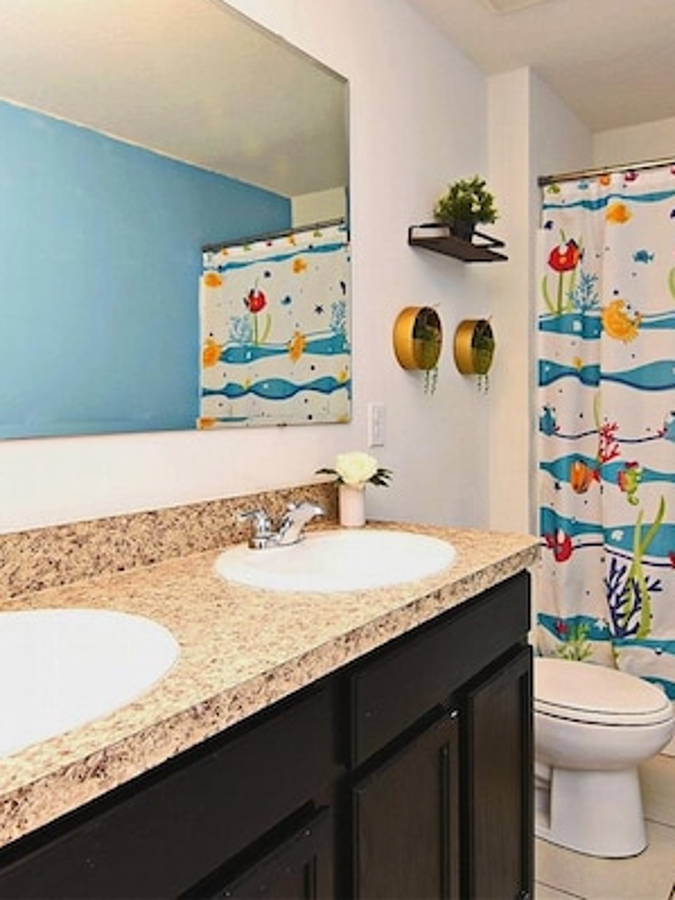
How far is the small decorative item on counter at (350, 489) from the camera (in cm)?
172.1
